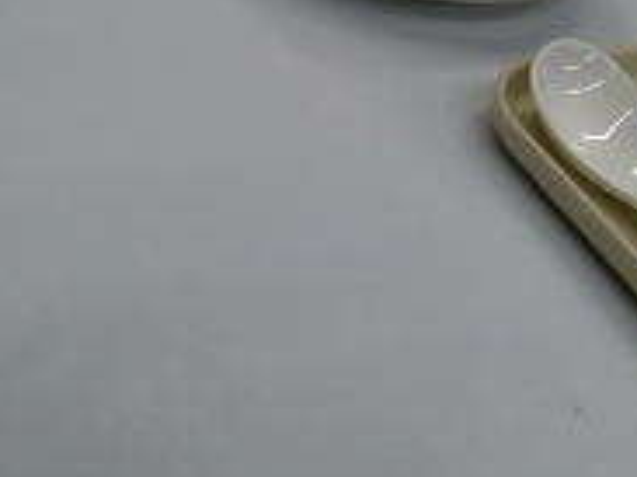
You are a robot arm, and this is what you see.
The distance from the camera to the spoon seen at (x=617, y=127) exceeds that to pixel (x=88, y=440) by 3.8 inches.
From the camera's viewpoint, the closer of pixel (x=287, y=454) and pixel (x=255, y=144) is pixel (x=287, y=454).
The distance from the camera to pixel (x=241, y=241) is 8.3 inches.
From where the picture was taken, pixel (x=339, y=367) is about 7.3 inches away.
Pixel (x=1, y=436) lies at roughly 6.2 inches from the camera.
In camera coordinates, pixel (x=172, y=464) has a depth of 6.3 inches.
